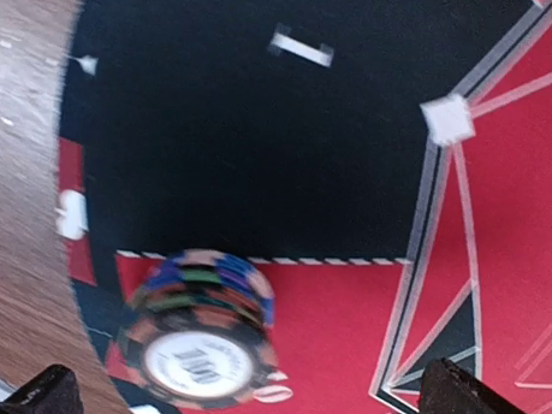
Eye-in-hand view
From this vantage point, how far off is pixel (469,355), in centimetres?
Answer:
15.2
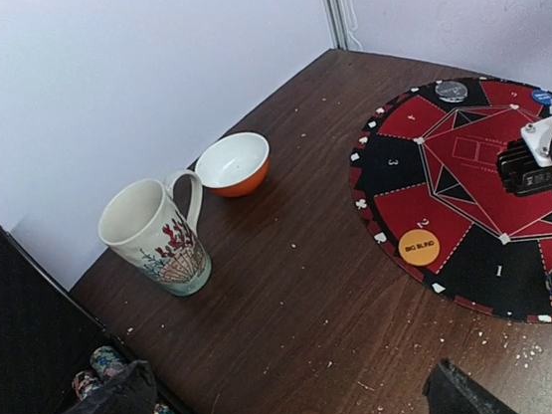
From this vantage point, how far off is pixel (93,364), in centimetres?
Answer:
33.8
